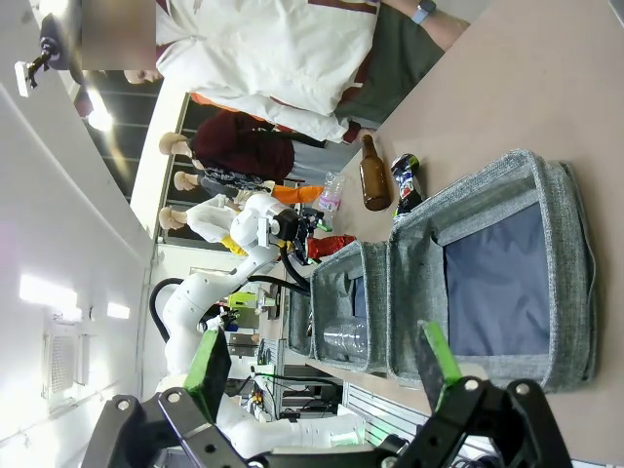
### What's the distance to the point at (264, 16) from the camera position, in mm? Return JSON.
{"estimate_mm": 632}

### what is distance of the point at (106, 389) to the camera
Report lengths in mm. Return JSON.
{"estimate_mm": 3382}

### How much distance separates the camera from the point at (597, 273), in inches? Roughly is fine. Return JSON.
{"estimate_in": 10}

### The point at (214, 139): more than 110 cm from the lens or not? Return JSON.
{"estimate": true}

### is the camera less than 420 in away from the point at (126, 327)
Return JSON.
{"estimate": true}

